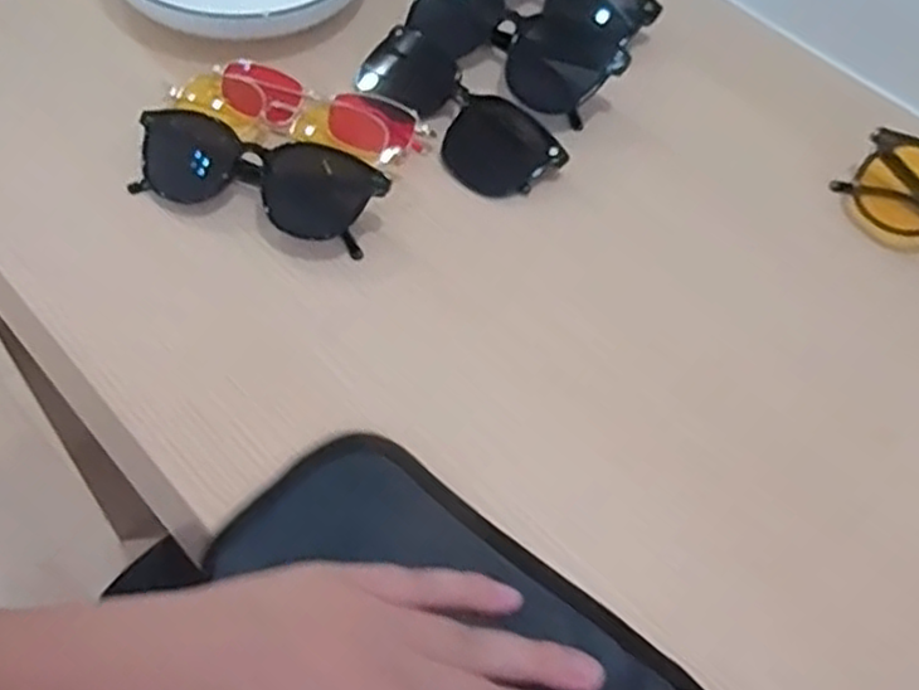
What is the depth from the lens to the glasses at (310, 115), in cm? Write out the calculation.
Edge pixels: (219, 82), (428, 142)
Real size across the line of sight ≈ 12.7 cm
Size in the image = √((428 - 219)² + (142 - 82)²) = 217 px
Focal length ≈ 830 px
Distance = focal length × real size / size in the image = 830 × 12.7 / 217 = 48.6 cm
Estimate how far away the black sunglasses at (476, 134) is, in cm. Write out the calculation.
Edge pixels: (378, 45), (533, 186)
Real size across the line of sight ≈ 12.2 cm
Size in the image = √((533 - 378)² + (186 - 45)²) = 210 px
Distance = focal length × real size / size in the image = 830 × 12.2 / 210 = 48.2 cm
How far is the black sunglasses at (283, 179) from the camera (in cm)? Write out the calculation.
Edge pixels: (139, 119), (388, 192)
Real size across the line of sight ≈ 14.0 cm
Size in the image = √((388 - 139)² + (192 - 119)²) = 259 px
Distance = focal length × real size / size in the image = 830 × 14.0 / 259 = 44.9 cm
